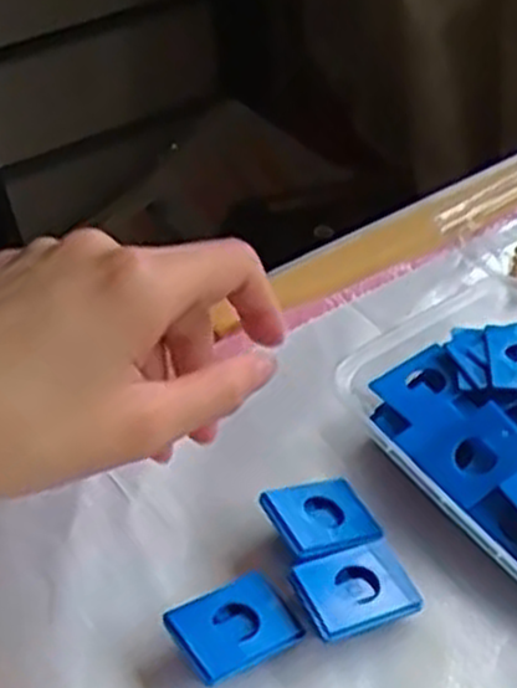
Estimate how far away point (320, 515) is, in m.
0.396
